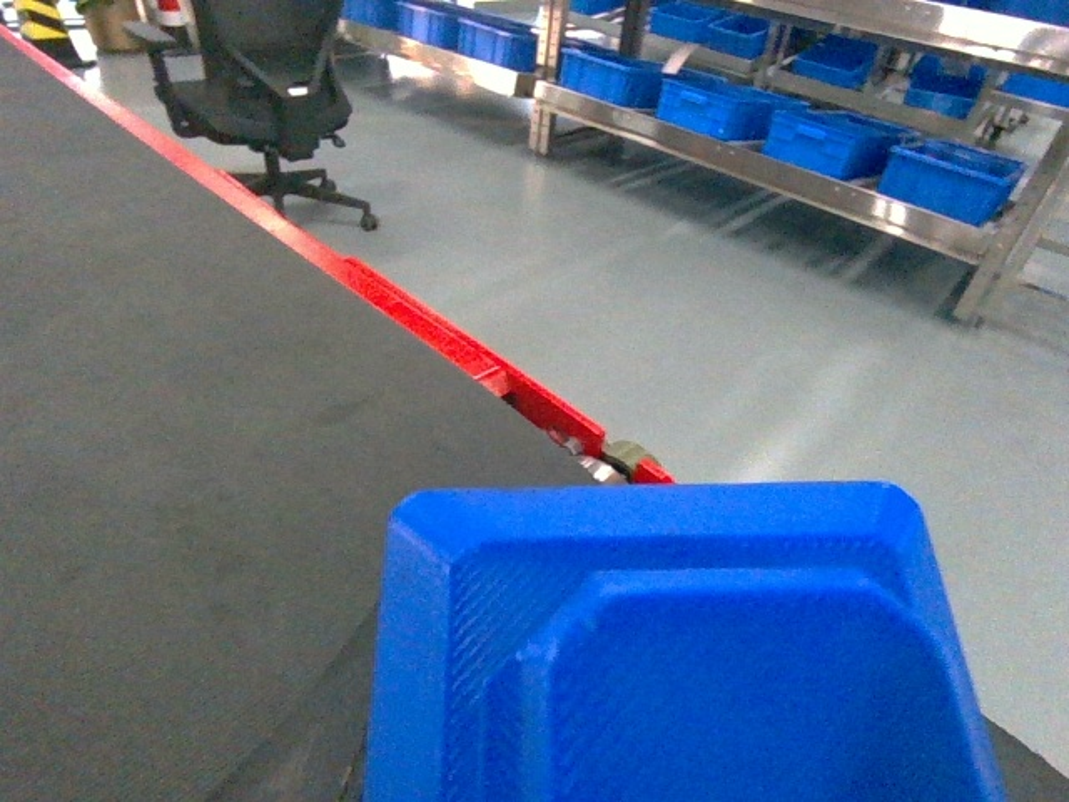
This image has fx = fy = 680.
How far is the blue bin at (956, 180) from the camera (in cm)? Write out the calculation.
Real size ≈ 37.7 cm
Endpoints: (890, 158), (1007, 197)
Size in the image = √((1007 - 890)² + (197 - 158)²) = 123 px
Distance from the camera = focal length · real size / size in the image = 680 · 37.7 / 123 = 208.4 cm
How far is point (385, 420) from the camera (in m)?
0.472
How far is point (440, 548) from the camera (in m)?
0.070
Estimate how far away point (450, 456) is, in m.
0.450
